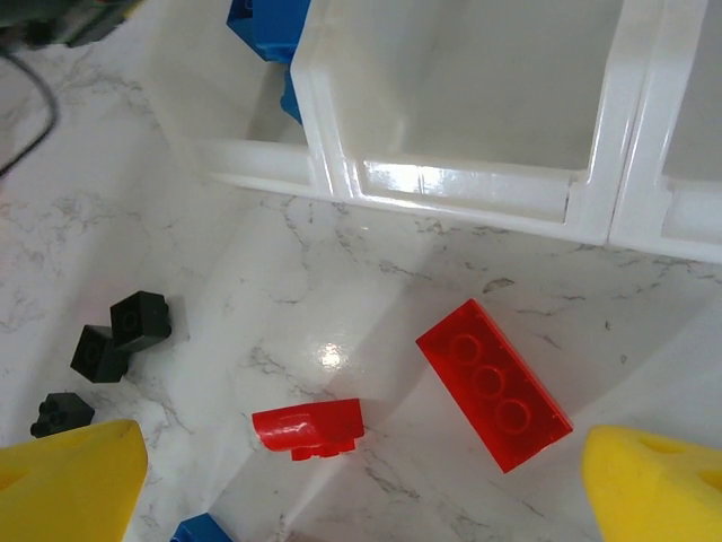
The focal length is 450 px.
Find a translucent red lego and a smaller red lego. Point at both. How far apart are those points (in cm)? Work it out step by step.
Translucent red lego: pixel (508, 405), depth ≈ 17.9 cm
Smaller red lego: pixel (324, 429), depth ≈ 19.4 cm
Offset in the image plane ≈ 7.7 cm
Depth offset = 19.4 - 17.9 = 1.5 cm
Distance = √(offset in the image plane² + depth offset²) = √(7.7² + 1.5²) = 7.8 cm
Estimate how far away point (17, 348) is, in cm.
38.7
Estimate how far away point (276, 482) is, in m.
0.242
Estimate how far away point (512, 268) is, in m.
0.207
